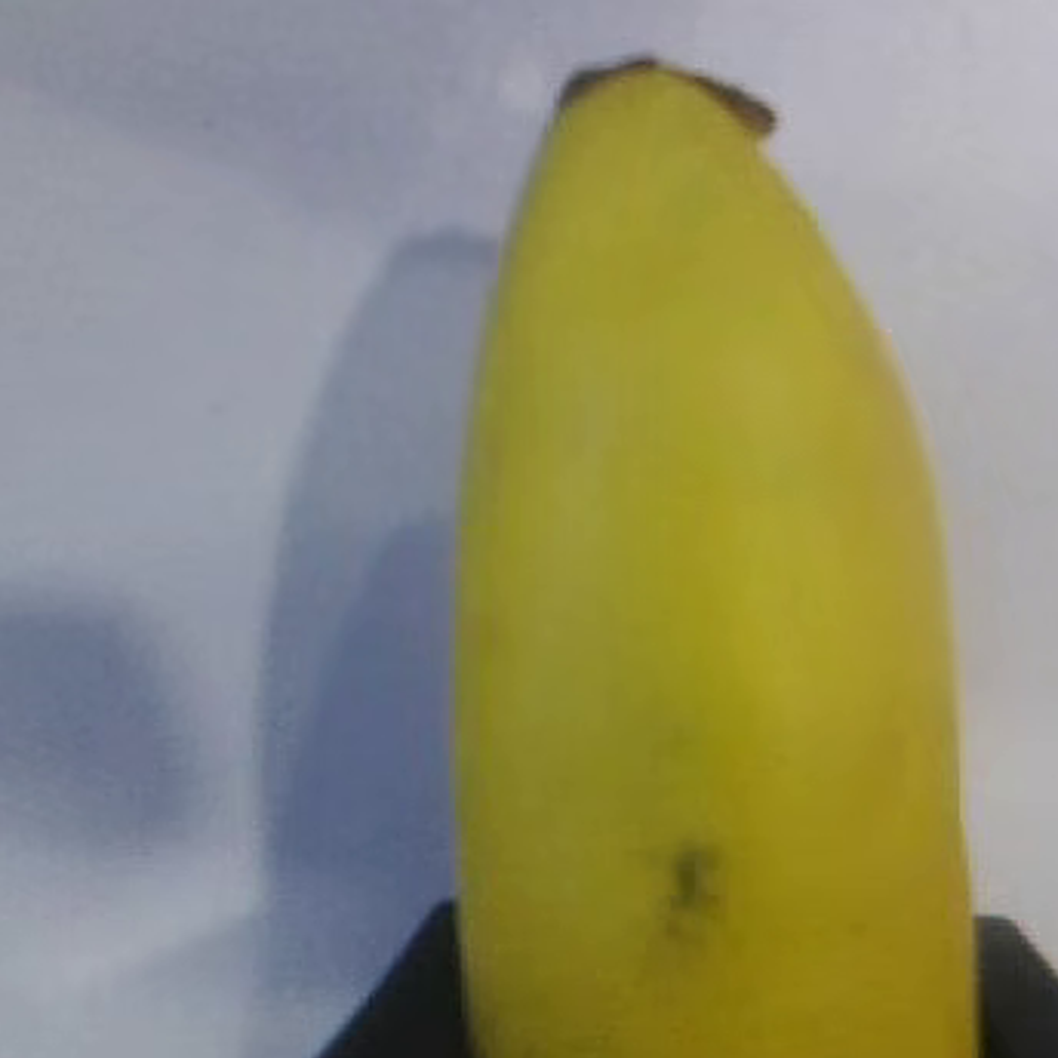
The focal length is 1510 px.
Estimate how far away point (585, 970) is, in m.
0.09
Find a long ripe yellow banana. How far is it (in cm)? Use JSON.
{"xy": [718, 942], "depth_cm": 8.3}
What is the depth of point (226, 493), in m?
0.13
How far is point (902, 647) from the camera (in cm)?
8.9
